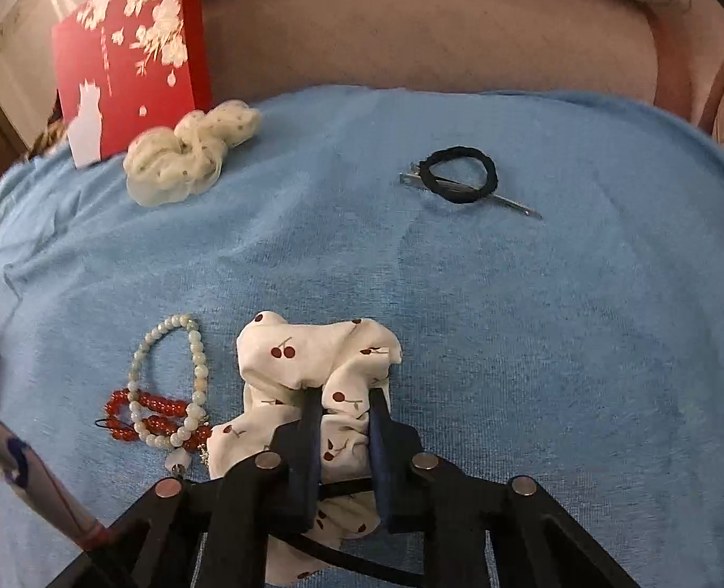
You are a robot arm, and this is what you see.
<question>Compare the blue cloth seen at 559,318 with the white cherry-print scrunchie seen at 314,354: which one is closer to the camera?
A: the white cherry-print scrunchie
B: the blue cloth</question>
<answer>A</answer>
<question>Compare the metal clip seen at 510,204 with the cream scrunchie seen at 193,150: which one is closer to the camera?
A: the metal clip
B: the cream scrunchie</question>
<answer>A</answer>
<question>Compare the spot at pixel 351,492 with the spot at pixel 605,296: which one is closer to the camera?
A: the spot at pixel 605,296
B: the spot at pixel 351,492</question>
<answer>B</answer>
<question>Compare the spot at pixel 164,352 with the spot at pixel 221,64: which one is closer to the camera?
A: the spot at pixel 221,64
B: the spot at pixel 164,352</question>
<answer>B</answer>
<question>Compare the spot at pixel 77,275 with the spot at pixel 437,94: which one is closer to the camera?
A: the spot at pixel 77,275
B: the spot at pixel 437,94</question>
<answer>A</answer>
